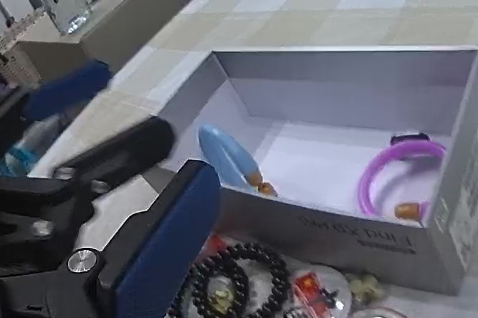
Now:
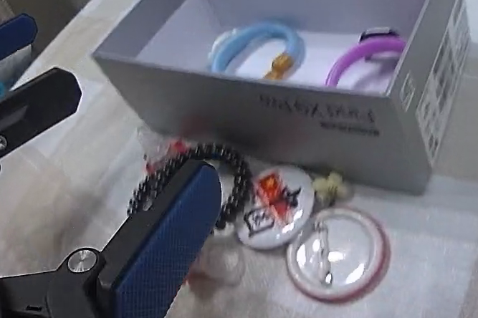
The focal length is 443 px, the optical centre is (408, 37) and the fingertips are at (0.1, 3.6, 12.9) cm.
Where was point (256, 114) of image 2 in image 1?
[294, 226]
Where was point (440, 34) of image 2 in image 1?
[470, 147]
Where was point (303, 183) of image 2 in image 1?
[340, 285]
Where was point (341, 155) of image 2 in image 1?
[375, 260]
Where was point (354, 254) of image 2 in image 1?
out of view
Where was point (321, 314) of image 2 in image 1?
out of view
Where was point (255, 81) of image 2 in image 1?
[293, 203]
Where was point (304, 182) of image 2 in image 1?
[341, 284]
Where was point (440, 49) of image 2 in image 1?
[470, 162]
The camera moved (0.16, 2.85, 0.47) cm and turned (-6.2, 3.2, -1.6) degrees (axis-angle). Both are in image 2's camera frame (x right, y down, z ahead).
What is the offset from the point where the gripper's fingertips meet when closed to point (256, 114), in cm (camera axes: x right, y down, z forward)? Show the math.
Same point in image 1: (294, 226)
Lens distortion: too large to triangulate
Depth ~ 16.9 cm
Right of the camera ~ -6.1 cm
Down from the camera ~ 3.1 cm
From the fingertips = (right, down, depth) - fingertips = (-6.1, 3.1, 16.9) - (0.1, 3.6, 12.9) = (-6.2, -0.5, 4.0) cm
Would the fingertips close on that exact spot? no
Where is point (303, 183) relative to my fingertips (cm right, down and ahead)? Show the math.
Same point in image 1: (340, 285)
Lens distortion: too large to triangulate
Depth ~ 18.2 cm
Right of the camera ~ -4.6 cm
Down from the camera ~ 6.4 cm
From the fingertips = (right, down, depth) - fingertips = (-4.6, 6.4, 18.2) - (0.1, 3.6, 12.9) = (-4.7, 2.8, 5.3) cm
Would the fingertips close on that exact spot? no
